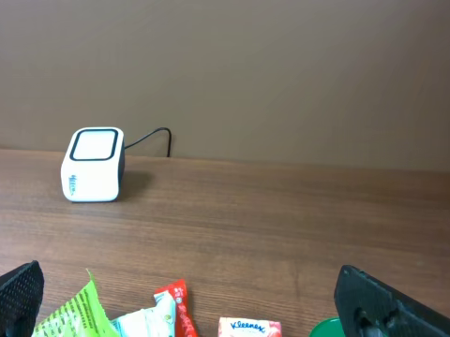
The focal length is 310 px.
To center the gripper on the green snack bag at column 78, row 319, go left or right?
left

What's the distance from my viewpoint to the red wrapper at column 176, row 288 (mm)?
303

From the wrist camera, does the red wrapper at column 176, row 288 show up left or right of the gripper?
left

